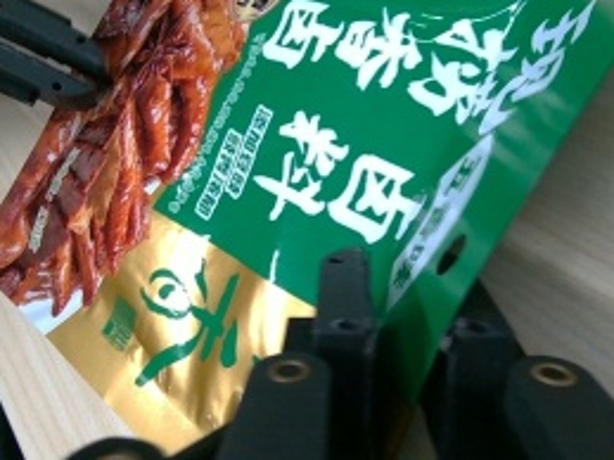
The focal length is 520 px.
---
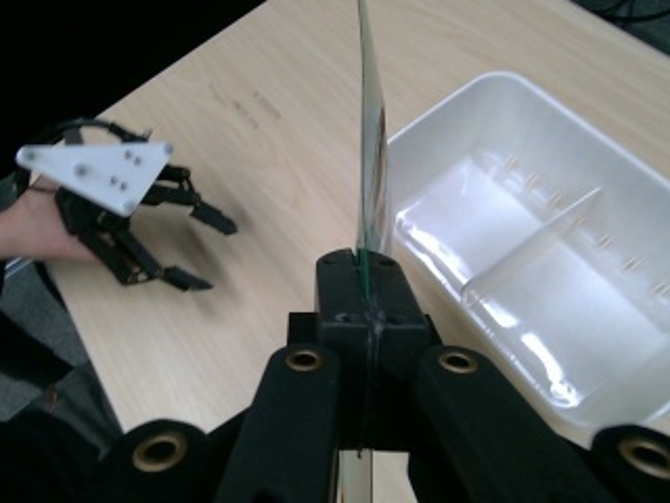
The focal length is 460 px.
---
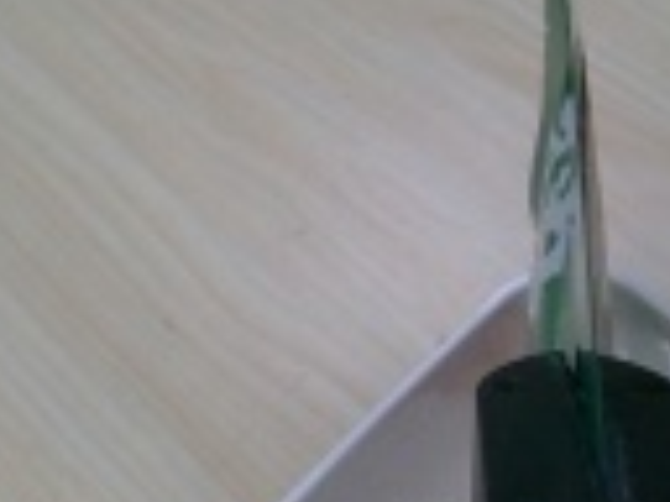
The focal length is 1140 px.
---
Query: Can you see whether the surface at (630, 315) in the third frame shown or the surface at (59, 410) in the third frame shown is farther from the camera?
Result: the surface at (59, 410) in the third frame shown
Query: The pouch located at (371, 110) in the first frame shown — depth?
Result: 13.3cm
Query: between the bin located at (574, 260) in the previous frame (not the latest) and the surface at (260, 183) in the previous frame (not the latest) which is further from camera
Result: the surface at (260, 183) in the previous frame (not the latest)
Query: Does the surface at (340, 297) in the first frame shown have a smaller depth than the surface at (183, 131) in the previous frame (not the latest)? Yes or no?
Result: yes
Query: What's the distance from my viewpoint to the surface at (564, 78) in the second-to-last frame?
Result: 45.2cm
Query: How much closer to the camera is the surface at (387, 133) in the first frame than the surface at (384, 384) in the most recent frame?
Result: 22.7cm
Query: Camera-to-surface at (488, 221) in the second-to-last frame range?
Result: 40.2cm
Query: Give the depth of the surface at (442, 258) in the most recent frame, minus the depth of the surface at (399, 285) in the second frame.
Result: 27.7cm
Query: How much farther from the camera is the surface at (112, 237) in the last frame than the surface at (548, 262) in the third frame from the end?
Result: 28.6cm
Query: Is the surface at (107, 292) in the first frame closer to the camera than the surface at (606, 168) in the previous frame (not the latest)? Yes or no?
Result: yes
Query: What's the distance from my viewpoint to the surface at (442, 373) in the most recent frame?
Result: 26.4cm
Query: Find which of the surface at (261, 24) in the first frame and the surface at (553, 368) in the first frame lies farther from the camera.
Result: the surface at (261, 24) in the first frame
